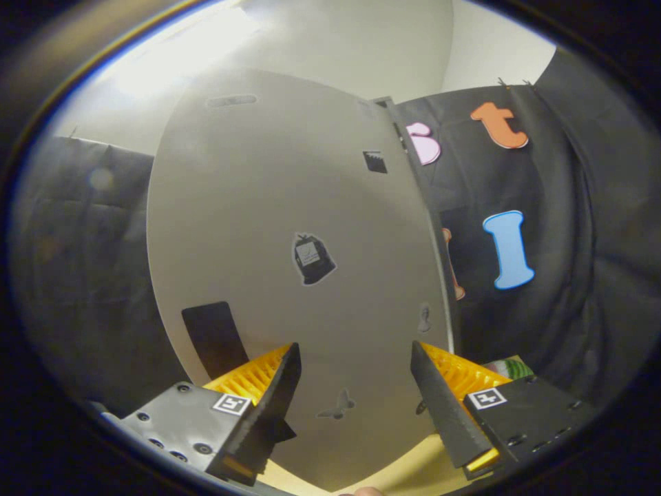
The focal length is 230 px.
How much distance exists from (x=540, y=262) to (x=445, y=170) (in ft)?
1.786

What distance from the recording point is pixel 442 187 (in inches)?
29.83

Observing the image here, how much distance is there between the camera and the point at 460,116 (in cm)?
66.2

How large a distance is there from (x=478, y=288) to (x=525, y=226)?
0.327 metres

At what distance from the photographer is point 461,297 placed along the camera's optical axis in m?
0.741

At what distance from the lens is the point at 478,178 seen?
2.185 ft

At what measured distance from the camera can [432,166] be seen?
769 mm

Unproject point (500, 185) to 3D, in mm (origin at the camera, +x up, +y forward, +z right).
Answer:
(272, 618, 603)

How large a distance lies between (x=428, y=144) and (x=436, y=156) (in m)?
0.075

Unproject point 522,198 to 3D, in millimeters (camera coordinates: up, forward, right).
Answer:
(216, 569, 675)

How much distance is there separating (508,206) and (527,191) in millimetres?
109

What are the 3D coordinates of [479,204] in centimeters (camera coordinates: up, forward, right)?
(19.1, 67.7, 53.4)

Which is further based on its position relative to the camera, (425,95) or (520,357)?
(425,95)

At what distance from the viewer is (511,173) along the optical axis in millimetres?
582

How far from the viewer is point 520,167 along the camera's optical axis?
556mm

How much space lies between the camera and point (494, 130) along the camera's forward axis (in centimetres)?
58.9

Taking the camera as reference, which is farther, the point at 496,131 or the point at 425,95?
the point at 425,95

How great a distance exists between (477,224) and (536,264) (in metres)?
0.293

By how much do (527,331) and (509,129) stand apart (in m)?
0.931

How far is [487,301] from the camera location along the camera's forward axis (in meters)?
0.677
